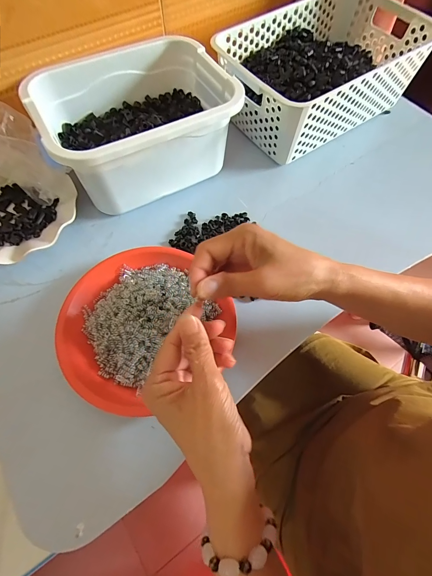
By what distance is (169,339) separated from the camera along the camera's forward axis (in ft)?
0.796

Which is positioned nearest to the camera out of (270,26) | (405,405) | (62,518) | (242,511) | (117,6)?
(242,511)

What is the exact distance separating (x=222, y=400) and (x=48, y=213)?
355 mm

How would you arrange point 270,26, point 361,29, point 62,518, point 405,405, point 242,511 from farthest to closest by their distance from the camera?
point 361,29 > point 270,26 > point 405,405 > point 62,518 > point 242,511

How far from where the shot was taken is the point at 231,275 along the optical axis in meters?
0.249

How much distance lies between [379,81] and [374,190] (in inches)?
6.01

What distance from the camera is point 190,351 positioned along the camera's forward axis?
228 mm

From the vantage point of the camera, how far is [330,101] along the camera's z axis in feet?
1.286

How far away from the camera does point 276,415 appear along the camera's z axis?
1.520ft

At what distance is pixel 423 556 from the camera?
16.6 cm

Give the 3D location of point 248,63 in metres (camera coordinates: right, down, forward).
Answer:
(0.052, -0.364, 0.469)

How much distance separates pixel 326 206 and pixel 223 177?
0.171 metres

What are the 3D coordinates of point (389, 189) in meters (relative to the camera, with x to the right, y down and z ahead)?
(0.289, -0.164, 0.483)

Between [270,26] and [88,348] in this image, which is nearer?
[88,348]

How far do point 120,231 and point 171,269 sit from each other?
0.366 feet

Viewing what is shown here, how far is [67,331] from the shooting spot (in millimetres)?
321

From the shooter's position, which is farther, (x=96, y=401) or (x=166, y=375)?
(x=96, y=401)

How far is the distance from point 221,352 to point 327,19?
0.609m

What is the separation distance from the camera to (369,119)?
498mm

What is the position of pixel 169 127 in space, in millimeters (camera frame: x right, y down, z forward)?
(-54, -184, 332)

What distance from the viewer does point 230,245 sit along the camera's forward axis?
253 mm

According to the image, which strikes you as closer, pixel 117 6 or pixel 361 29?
pixel 117 6

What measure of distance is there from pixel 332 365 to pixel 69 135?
530mm
